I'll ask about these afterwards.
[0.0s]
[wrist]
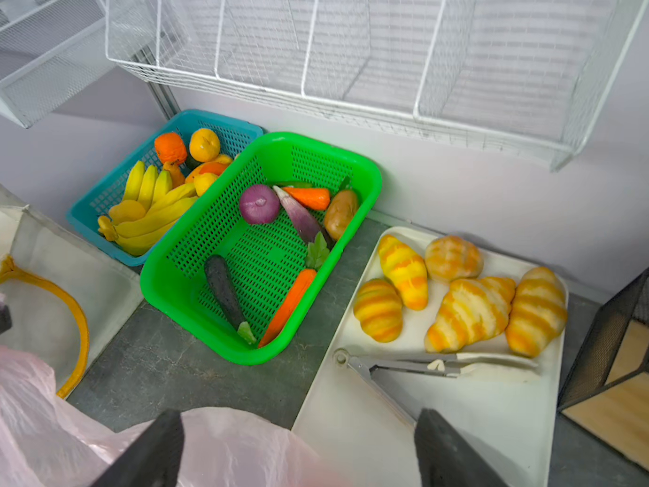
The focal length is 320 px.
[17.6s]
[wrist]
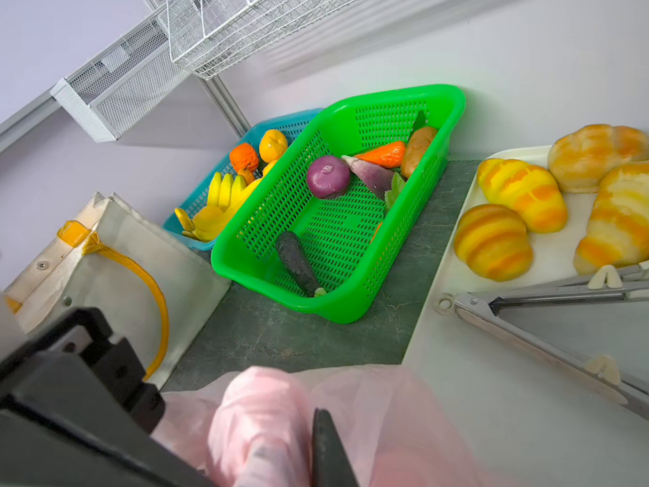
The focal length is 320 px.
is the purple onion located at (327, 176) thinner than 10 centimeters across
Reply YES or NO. YES.
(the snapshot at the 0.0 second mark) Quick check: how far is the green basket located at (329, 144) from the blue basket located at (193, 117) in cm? Around 36.2 centimeters.
